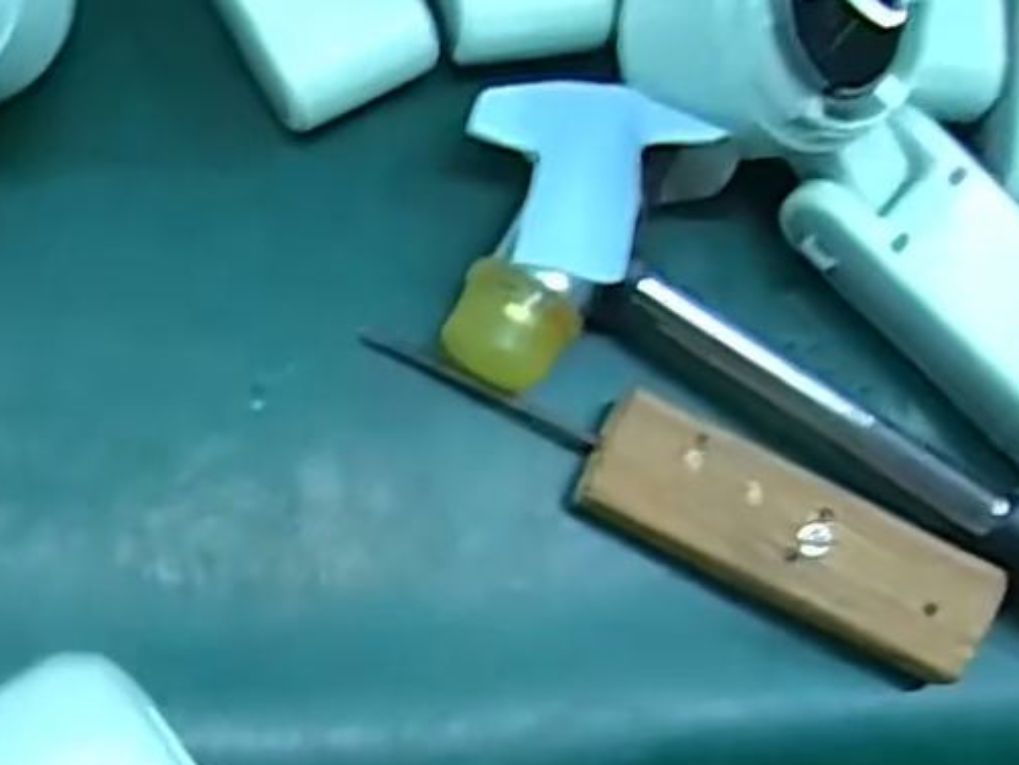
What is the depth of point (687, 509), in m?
0.309
